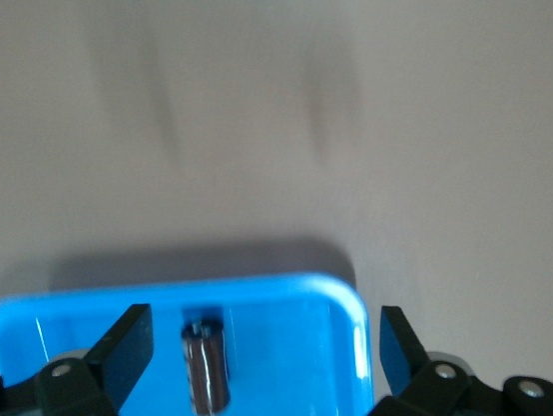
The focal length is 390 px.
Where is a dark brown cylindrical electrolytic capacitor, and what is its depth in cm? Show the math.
Position in the image: (202, 336)
Opposite edges: (187, 369), (224, 365)
Size in the image = √((224 − 187)² + (369 − 365)²) = 37 px
Actual size ≈ 2.4 cm
Depth = focal length × actual size ÷ size in the image = 390 × 2.4 ÷ 37 = 25.3 cm
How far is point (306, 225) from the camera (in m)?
0.266
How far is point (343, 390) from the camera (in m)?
0.274
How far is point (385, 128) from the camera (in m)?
0.251
